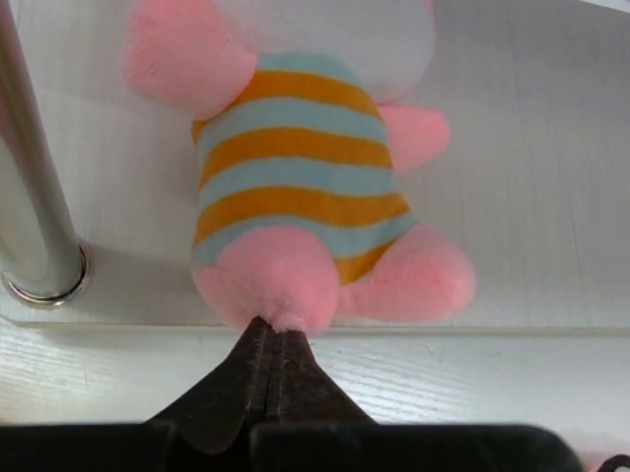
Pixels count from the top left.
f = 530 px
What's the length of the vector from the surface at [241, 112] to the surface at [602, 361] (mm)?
About 303 millimeters, straight-line.

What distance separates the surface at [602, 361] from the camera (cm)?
I'd estimate 34 centimeters.

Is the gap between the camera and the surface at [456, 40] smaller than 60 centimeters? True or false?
true

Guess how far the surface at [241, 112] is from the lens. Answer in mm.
Around 152 millimeters.

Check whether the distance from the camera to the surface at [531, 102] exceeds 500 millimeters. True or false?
false

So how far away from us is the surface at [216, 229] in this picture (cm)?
It's about 14 centimeters away.

